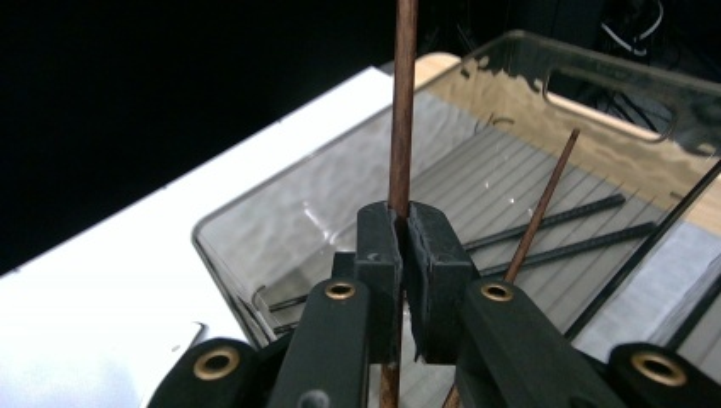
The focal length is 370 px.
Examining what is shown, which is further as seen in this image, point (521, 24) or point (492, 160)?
point (521, 24)

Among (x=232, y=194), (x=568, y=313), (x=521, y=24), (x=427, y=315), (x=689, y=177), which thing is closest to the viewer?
(x=427, y=315)

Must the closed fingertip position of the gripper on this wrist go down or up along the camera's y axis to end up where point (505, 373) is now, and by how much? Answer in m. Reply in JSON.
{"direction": "down", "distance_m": 0.018}

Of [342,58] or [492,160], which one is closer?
[492,160]

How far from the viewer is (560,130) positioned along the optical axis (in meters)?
0.282

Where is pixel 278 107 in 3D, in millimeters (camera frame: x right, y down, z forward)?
(-149, -173, 669)

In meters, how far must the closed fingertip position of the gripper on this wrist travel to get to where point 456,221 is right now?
0.155

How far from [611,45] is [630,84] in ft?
3.753

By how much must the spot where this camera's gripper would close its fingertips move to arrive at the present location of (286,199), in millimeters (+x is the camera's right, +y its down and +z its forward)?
(-53, -9, 111)

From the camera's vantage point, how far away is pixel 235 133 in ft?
2.105

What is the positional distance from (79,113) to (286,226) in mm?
437

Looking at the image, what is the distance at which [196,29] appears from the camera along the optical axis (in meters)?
0.530

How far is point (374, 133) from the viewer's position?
239 mm

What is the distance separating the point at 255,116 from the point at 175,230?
15.46 inches

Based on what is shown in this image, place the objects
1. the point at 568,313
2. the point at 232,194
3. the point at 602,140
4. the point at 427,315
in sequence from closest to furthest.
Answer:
the point at 427,315
the point at 568,313
the point at 602,140
the point at 232,194

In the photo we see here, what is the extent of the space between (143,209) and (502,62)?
32.4 centimetres

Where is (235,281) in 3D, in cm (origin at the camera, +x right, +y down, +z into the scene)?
(-7.5, 4.7, 22.2)

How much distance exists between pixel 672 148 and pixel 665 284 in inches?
3.29

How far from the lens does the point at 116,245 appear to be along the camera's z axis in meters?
0.301

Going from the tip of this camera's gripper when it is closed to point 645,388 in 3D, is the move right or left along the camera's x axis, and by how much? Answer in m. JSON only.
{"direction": "right", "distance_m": 0.030}

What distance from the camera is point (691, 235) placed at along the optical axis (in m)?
0.220

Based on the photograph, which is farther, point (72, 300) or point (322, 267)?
point (72, 300)

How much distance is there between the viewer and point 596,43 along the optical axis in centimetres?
102.6

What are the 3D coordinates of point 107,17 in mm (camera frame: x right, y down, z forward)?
(-318, -235, 463)

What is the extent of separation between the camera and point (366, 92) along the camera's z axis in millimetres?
379

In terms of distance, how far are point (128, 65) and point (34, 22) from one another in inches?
3.85

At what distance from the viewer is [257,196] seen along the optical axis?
8.17 inches
